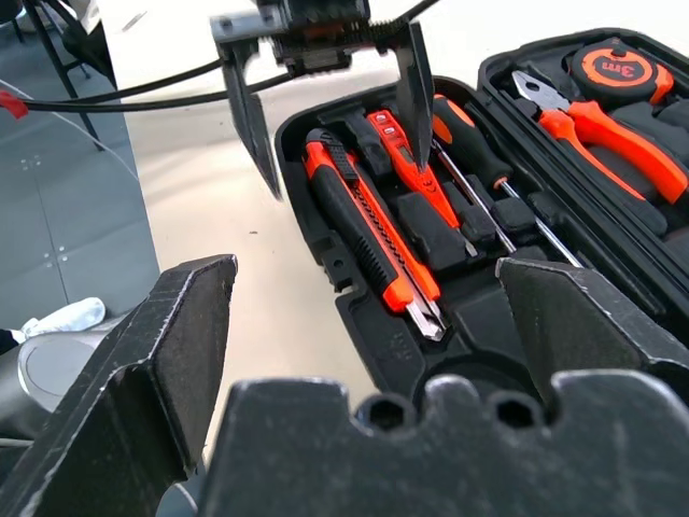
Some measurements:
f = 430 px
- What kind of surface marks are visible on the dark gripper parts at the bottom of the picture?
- scuffs and worn, scratched edges
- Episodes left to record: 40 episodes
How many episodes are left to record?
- There are 40 episodes left to record.
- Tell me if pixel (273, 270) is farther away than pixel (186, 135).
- No.
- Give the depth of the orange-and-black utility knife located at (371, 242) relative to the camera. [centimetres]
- The orange-and-black utility knife located at (371, 242) has a depth from the camera of 21.8 cm.
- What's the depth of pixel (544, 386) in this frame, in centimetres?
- The camera's distance to pixel (544, 386) comes out to 8.5 cm.
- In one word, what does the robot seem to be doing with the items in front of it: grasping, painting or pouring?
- grasping
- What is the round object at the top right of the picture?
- a tape measure
